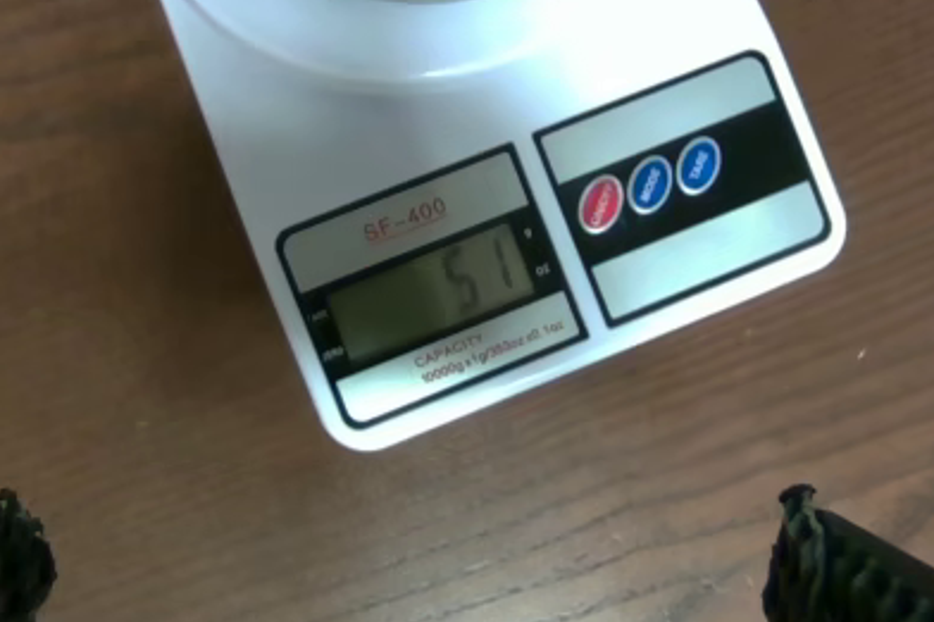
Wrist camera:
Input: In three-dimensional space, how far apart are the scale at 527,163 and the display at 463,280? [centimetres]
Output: 3.6 centimeters
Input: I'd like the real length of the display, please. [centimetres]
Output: 5.1 centimeters
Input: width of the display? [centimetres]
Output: 2.0 centimeters
